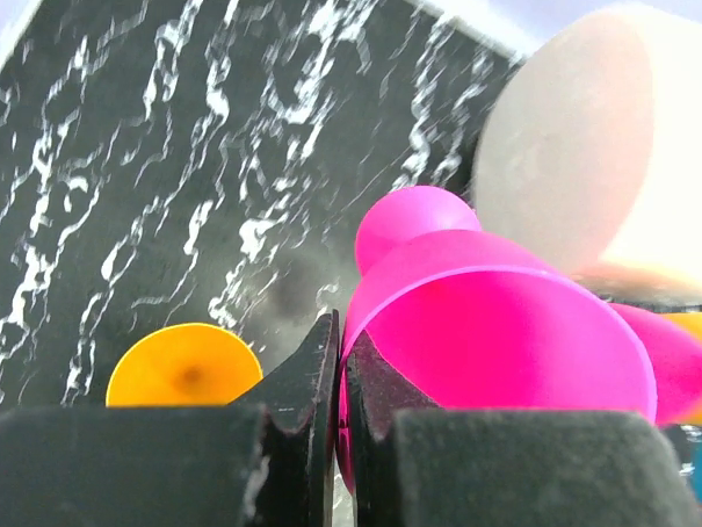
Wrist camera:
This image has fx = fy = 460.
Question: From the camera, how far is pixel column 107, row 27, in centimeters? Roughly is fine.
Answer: It's 44 cm away.

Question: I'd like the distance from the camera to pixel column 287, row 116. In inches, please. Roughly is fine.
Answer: That's 19 in.

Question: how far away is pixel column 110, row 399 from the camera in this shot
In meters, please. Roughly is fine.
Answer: About 0.25 m.

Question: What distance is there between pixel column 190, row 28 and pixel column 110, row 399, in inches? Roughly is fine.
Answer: ~15 in

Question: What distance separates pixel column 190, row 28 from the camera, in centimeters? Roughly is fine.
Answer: 46 cm.

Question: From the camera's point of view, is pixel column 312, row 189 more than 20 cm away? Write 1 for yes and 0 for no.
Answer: 1

